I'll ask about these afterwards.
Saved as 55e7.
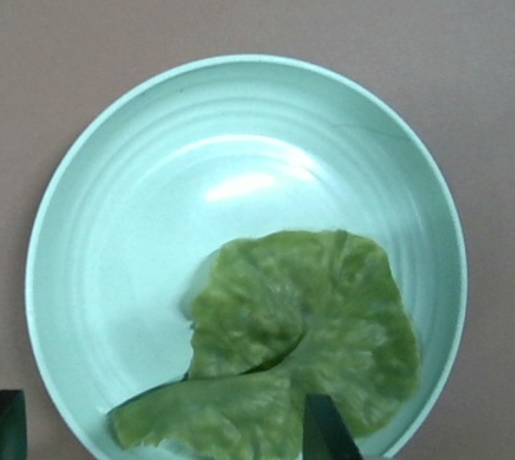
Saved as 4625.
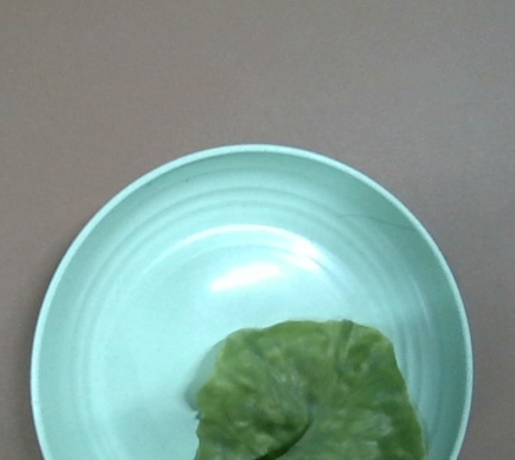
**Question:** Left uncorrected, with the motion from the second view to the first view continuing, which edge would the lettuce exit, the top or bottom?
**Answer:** top

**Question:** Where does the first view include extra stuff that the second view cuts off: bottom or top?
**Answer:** bottom

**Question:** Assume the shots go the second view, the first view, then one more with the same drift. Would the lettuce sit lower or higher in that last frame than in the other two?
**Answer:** higher

